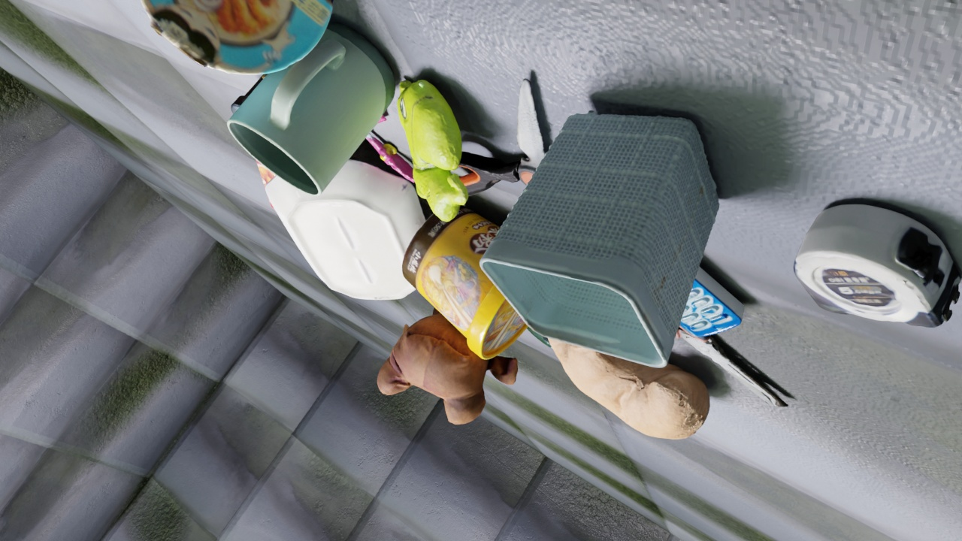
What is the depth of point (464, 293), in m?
0.603
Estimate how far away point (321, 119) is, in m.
0.456
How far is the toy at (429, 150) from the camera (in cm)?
50.8
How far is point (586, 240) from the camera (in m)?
0.339
